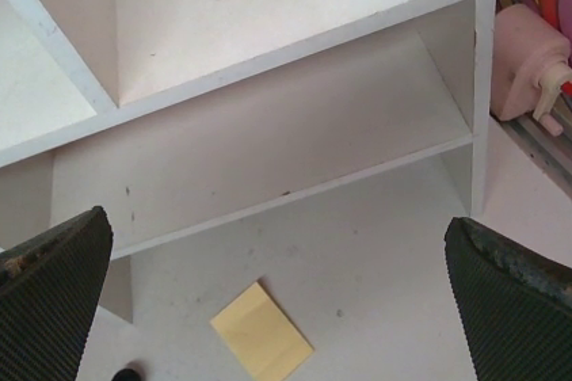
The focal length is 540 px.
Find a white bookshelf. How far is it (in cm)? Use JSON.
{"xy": [279, 48], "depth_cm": 25.7}
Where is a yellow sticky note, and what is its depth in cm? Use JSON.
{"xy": [252, 326], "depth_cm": 44.3}
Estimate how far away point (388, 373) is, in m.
0.400
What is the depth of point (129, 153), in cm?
42.2
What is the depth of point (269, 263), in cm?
47.5
